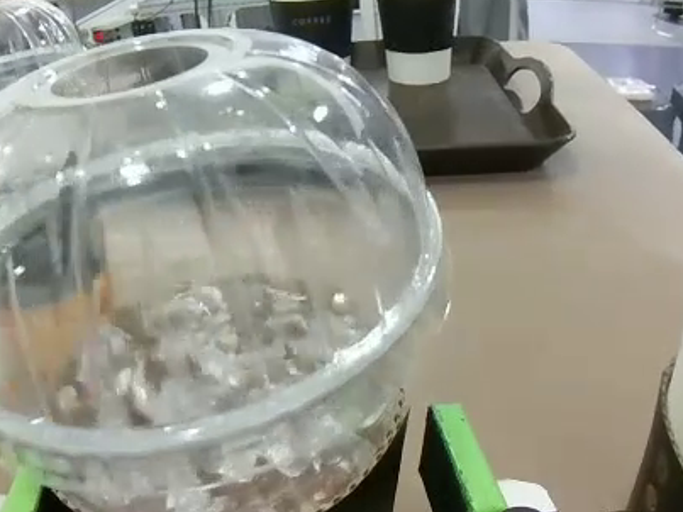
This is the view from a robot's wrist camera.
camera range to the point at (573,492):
0.212 m
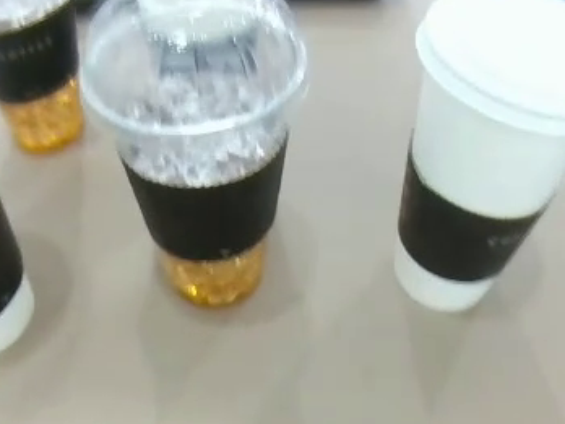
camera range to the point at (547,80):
0.202 m
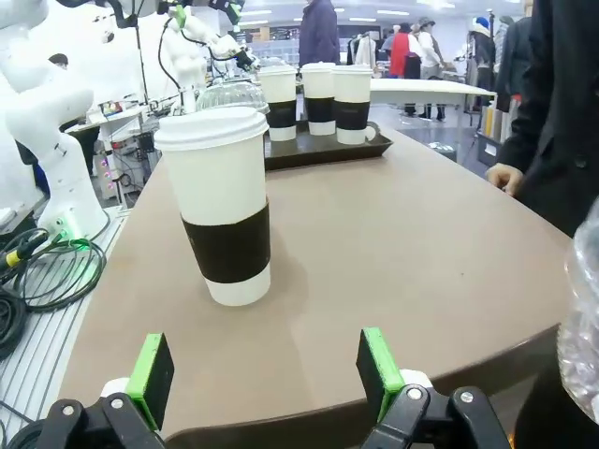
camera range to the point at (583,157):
0.354 m
